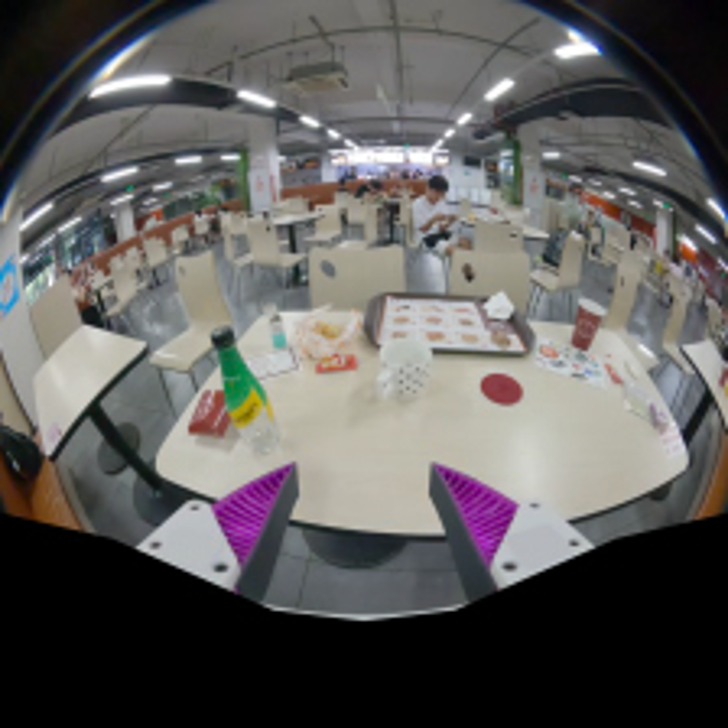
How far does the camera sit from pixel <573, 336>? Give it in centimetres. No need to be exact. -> 61 cm
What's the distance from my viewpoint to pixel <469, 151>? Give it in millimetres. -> 5499 mm
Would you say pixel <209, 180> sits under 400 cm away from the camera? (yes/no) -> no
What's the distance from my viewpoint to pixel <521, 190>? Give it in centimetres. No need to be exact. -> 476 cm
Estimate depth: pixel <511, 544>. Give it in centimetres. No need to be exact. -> 7 cm
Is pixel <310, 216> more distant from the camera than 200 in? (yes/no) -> no
